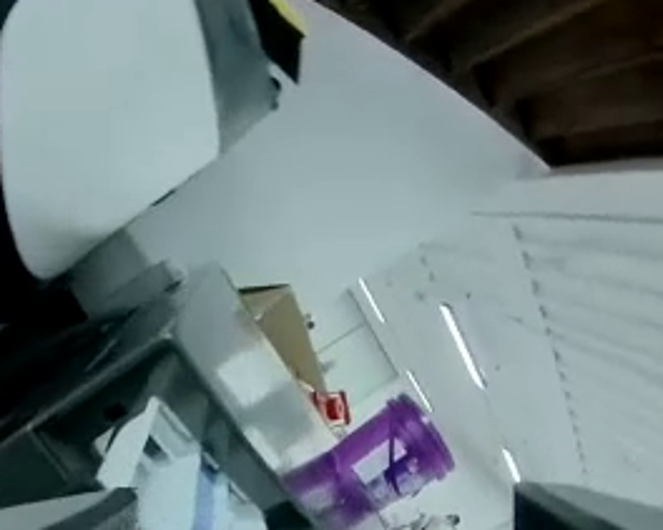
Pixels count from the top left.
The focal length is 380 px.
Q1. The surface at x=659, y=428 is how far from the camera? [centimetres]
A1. Roughly 209.4 cm

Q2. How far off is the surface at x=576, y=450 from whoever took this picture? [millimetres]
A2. Roughly 3352 mm

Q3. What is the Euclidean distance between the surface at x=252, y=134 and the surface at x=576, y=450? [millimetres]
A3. Roughly 4297 mm

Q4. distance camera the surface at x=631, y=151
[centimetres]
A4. Roughly 148.2 cm

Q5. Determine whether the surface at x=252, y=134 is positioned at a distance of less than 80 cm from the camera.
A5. No

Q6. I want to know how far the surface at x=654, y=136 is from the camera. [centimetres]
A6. Roughly 132.8 cm

